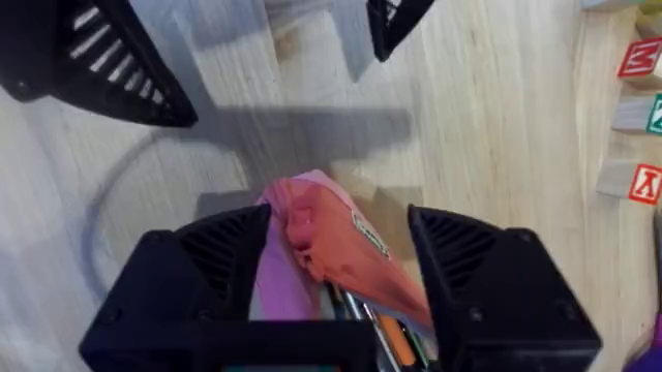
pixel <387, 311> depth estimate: 21.0 cm.
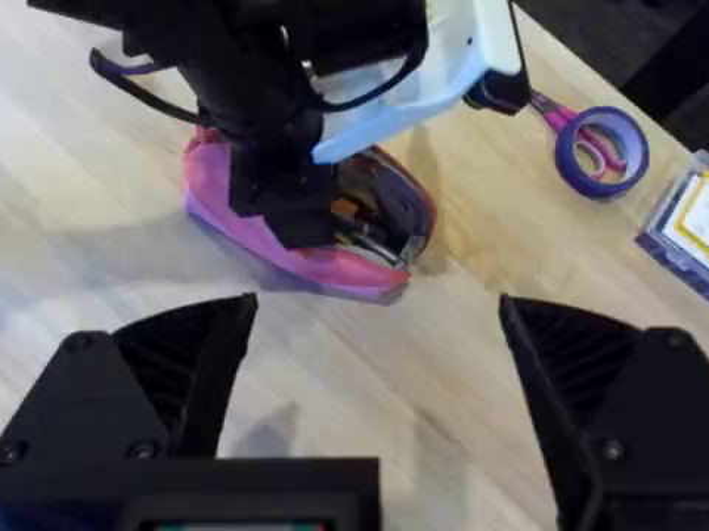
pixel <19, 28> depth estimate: 52.7 cm.
